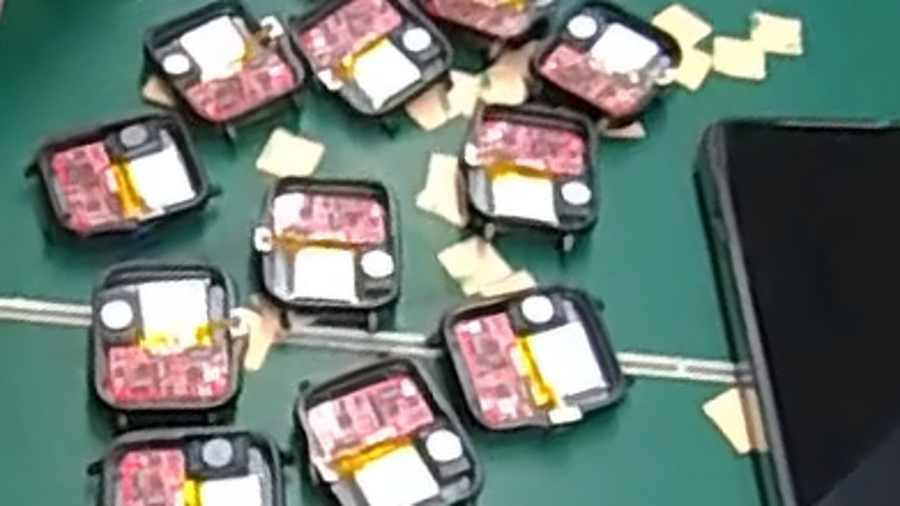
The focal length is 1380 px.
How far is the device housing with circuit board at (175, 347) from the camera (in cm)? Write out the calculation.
Opposite edges: (165, 264), (165, 425)
True size: about 4.1 cm
Size in pixels = 425 - 264 = 161 px
Distance from the camera = focal length * true size / size in pixels = 1380 * 4.1 / 161 = 35.1 cm
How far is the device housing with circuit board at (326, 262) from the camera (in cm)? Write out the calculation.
Opposite edges: (328, 178), (328, 324)
True size: about 3.9 cm
Size in pixels = 324 - 178 = 146 px
Distance from the camera = focal length * true size / size in pixels = 1380 * 3.9 / 146 = 36.9 cm
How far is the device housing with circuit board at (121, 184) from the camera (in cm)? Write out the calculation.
Opposite edges: (44, 205), (194, 154)
True size: about 4.4 cm
Size in pixels = sqrt((194 - 44)^2 + (205 - 154)^2) = 158 px
Distance from the camera = focal length * true size / size in pixels = 1380 * 4.4 / 158 = 38.4 cm
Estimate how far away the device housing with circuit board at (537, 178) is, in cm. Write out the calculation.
Opposite edges: (561, 109), (562, 252)
True size: about 4.1 cm
Size in pixels = sqrt((562 - 561)^2 + (252 - 109)^2) = 143 px
Distance from the camera = focal length * true size / size in pixels = 1380 * 4.1 / 143 = 39.6 cm
